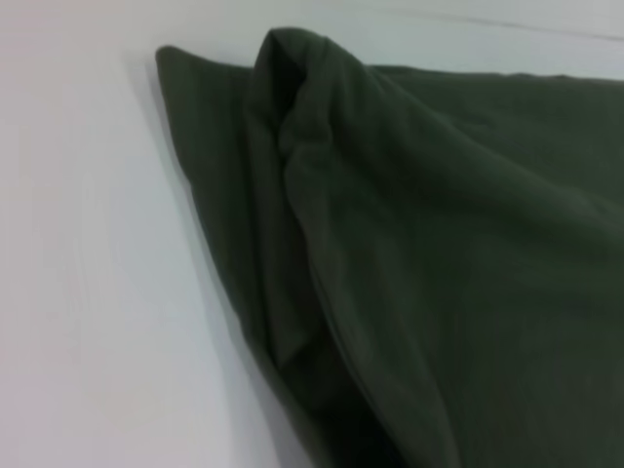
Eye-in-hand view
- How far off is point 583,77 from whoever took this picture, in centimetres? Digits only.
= 41
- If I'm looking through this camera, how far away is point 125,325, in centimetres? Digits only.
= 20
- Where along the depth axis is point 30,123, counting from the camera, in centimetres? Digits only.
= 23
